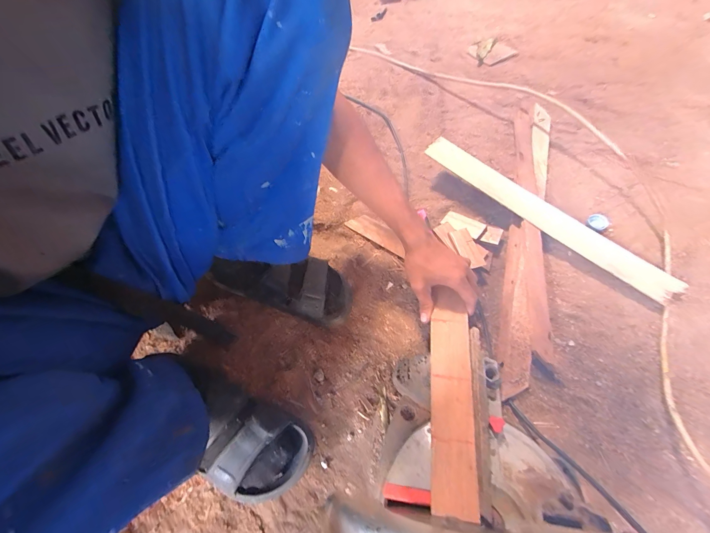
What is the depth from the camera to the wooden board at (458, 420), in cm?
40.2
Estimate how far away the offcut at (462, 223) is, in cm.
58.9
